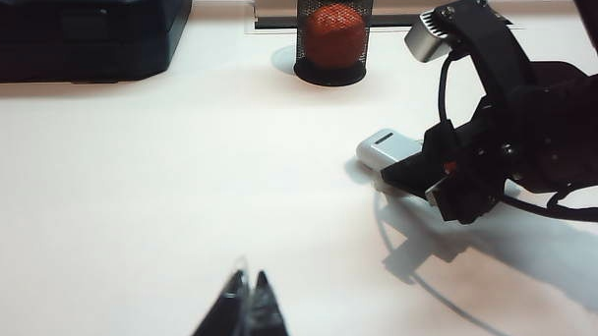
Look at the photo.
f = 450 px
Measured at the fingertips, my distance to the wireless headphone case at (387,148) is 269 mm.
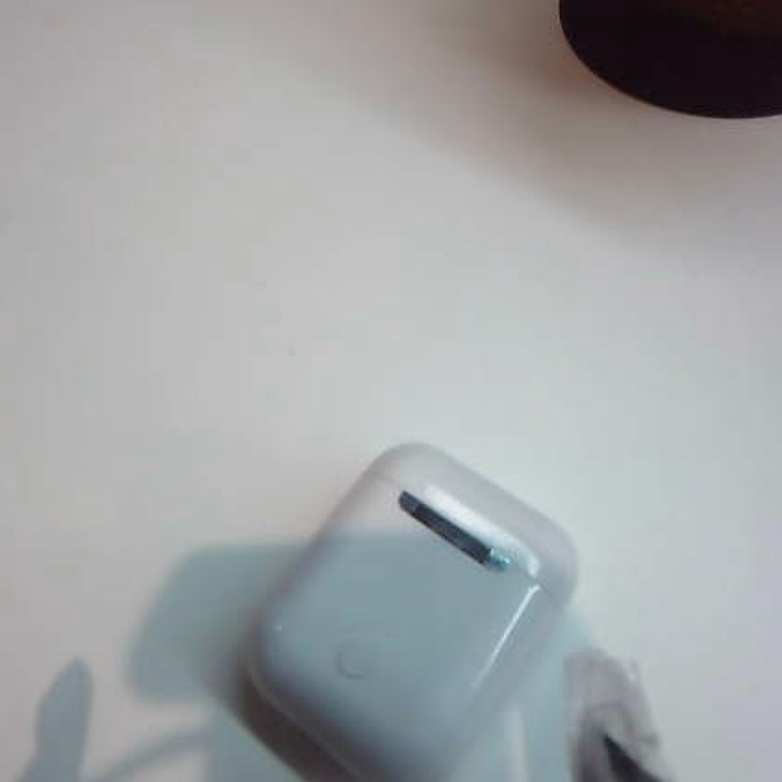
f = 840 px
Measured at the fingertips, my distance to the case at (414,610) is 50 mm.
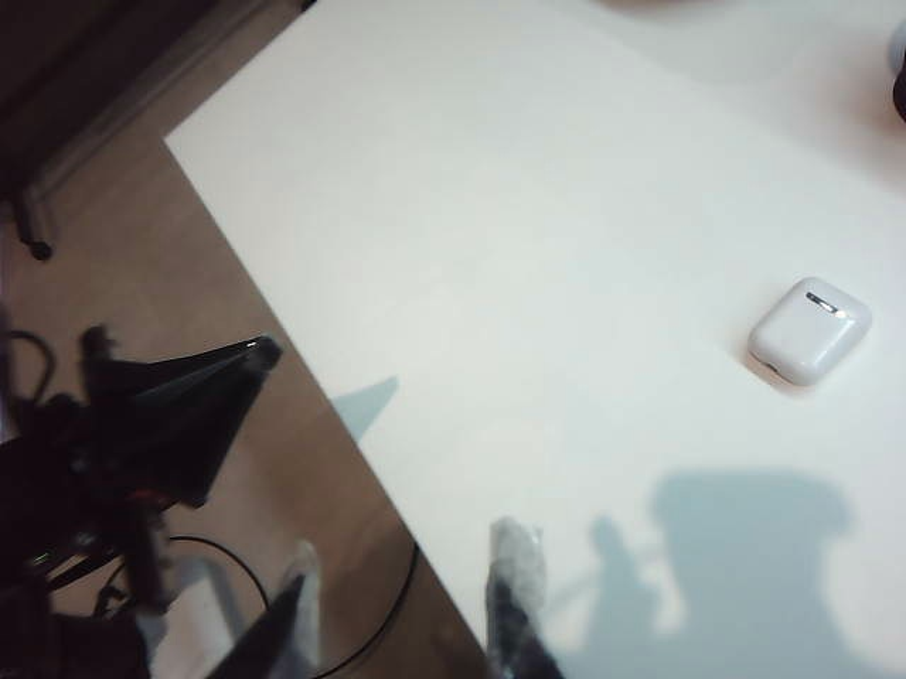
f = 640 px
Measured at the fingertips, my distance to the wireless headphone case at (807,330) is 312 mm.
